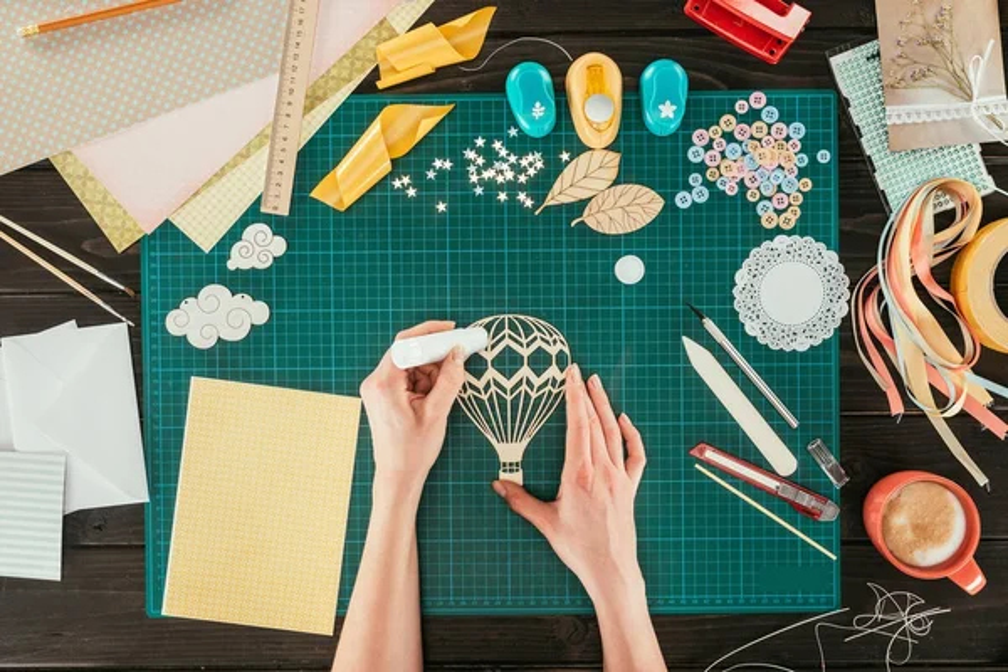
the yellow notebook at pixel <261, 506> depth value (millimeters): 855
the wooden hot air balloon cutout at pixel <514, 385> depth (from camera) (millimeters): 855
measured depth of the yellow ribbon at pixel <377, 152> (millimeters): 839
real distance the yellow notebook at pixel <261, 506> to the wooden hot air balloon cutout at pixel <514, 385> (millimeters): 243
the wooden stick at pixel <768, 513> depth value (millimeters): 861
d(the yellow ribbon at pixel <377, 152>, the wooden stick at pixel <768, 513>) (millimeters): 460
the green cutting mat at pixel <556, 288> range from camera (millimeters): 858
